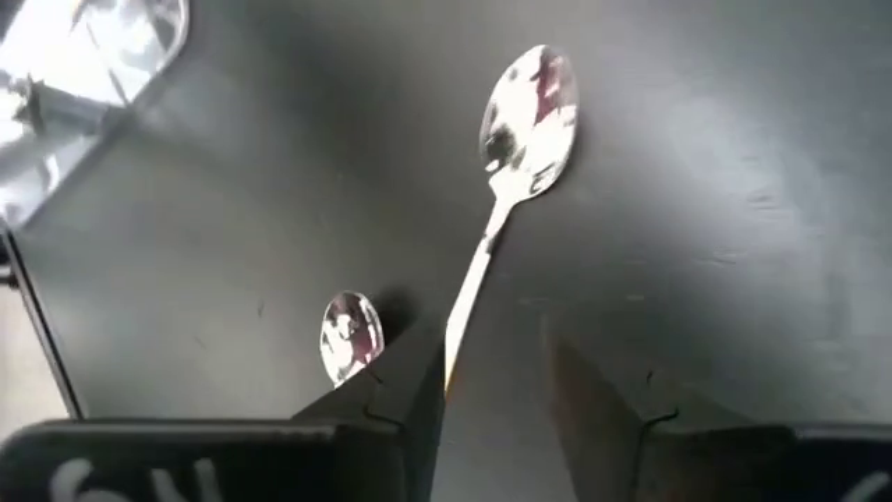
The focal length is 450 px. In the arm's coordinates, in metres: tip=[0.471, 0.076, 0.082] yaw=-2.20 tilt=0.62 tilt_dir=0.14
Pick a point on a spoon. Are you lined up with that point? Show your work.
Spoon: at (509, 166)
Going straight down, the gripper lands at: (562, 312)
Error right in the image ≈ -0.016 m
Error up in the image ≈ 0.056 m
Image right, in the arm's axes = (cos(yaw), sin(yaw)) = (cos(-2.20), sin(-2.20)) = (-0.589, -0.808)
Image up, in the arm's axes = (-sin(yaw), cos(yaw)) = (0.808, -0.589)
Move = error right × image right + error up × image up = -0.016 × (-0.589, -0.808) + 0.056 × (0.808, -0.589) = (0.055, -0.020) m
New position = tip + move = (0.471, 0.076) + (0.055, -0.020) = (0.526, 0.056) m
Length of the move = √(0.055² + (-0.020)²) = 0.059 m
Lined up (within 0.02 m)? 0.059 ≥ 0.02, so no
